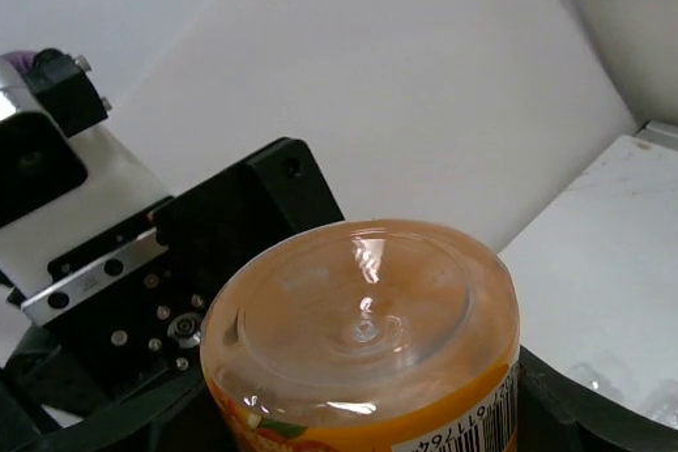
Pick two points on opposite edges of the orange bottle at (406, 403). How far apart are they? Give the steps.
Real size ≈ 6.0 cm
Edge pixels: (217, 403), (516, 403)
Size in pixels = 516 - 217 = 299 px
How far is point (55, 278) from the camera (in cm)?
17.3
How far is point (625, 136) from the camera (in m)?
0.816
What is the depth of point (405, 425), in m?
0.087
